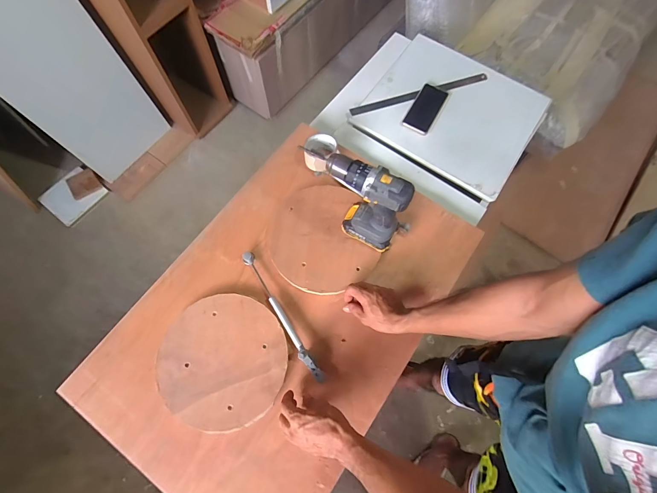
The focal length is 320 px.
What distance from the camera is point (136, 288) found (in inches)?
51.06

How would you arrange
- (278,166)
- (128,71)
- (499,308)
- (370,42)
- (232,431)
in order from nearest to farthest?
(499,308)
(232,431)
(278,166)
(128,71)
(370,42)

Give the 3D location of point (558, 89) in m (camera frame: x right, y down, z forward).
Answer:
(0.819, -0.558, 1.132)

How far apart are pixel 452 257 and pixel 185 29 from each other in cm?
129.0

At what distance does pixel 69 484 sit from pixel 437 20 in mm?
2003

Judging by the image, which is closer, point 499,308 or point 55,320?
point 499,308

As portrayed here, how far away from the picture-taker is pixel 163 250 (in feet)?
4.42

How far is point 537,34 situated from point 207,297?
59.84 inches

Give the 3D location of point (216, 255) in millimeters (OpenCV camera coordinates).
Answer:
(-255, 20, 723)

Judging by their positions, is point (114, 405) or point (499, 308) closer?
point (499, 308)

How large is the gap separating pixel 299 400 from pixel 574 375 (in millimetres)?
456

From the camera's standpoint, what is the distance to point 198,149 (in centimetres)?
149.9

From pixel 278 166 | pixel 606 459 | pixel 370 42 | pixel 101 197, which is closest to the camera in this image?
pixel 606 459

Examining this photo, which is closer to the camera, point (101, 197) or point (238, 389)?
point (238, 389)

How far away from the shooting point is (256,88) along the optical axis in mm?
1397

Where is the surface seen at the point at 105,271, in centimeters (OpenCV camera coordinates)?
(-91.3, 10.4, 130.1)

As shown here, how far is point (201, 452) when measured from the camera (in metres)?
0.61

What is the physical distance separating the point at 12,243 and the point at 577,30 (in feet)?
7.86

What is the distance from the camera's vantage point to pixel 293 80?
1.47m

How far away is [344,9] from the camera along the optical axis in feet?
4.77

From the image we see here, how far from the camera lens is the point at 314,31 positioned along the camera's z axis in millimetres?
1405

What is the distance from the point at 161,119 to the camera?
4.670 ft

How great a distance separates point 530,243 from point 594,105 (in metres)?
0.56
